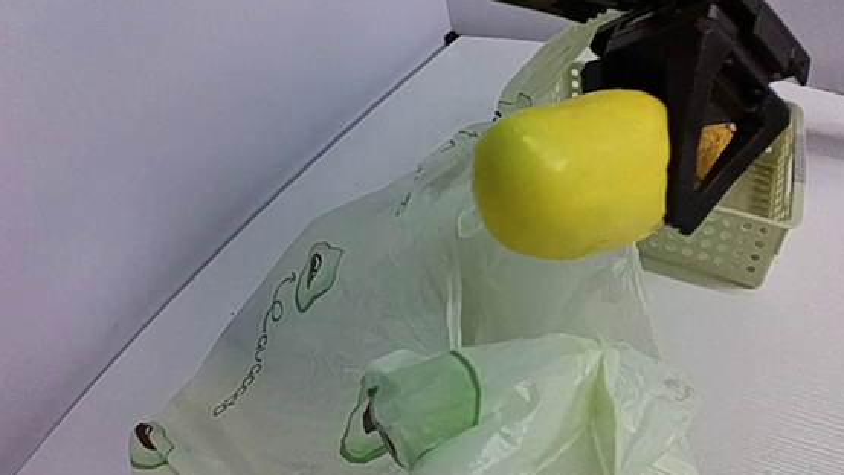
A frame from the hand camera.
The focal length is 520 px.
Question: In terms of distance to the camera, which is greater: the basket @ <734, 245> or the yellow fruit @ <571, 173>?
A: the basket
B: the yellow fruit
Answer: A

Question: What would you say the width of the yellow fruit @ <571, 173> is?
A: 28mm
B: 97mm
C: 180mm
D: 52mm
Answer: D

